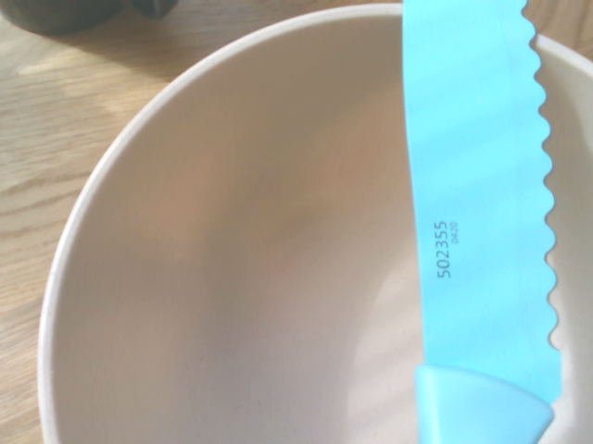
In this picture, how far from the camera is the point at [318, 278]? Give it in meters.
0.247 meters

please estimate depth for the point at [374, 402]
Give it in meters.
0.238 meters

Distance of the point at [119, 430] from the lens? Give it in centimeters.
18.1 centimeters

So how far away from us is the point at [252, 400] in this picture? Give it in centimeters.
22.4 centimeters

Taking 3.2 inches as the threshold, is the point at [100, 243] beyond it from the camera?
yes

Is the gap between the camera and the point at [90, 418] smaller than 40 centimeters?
yes

